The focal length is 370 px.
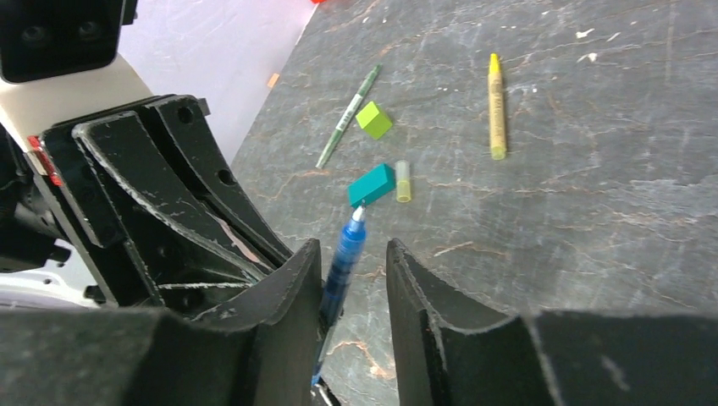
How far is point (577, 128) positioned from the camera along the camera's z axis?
25.1 cm

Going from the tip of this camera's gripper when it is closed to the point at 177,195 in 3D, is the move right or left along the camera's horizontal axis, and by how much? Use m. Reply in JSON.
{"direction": "left", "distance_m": 0.072}

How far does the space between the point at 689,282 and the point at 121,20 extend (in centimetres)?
29.1

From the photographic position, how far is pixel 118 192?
14.8 cm

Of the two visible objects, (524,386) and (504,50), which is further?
(504,50)

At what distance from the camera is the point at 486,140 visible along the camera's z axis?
299mm

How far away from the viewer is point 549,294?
22.5 cm

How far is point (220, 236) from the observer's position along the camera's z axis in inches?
5.92

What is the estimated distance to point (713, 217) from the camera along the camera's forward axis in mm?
187

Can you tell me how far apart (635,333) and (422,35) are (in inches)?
16.86

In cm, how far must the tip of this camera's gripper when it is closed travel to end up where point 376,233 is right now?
19.8

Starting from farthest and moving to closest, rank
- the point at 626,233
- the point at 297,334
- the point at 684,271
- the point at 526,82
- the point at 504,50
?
the point at 504,50 > the point at 526,82 > the point at 626,233 > the point at 684,271 > the point at 297,334

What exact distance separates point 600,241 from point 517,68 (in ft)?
0.529

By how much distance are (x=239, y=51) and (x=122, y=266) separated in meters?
0.616

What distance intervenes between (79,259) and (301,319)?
1.292 feet

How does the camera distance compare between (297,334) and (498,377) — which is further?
(297,334)

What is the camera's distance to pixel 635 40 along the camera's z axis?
24.6cm

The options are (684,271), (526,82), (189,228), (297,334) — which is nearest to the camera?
(297,334)

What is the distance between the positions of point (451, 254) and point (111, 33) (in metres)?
0.245

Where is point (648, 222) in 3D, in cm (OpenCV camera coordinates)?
(16.4, 1.0, 20.4)

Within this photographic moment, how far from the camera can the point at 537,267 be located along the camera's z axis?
23.6 cm

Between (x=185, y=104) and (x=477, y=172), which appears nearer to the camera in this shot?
(x=185, y=104)

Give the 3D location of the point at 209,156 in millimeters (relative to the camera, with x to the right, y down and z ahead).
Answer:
(-67, -21, 166)

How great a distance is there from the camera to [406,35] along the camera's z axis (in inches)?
16.93

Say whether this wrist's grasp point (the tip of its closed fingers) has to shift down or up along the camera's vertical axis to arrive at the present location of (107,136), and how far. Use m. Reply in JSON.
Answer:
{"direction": "up", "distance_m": 0.042}

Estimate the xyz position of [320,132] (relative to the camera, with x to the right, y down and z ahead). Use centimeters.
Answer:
(-4.8, -9.5, 48.4)

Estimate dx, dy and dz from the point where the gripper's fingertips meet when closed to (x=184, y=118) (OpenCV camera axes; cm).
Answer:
(-7.6, -5.5, 1.4)
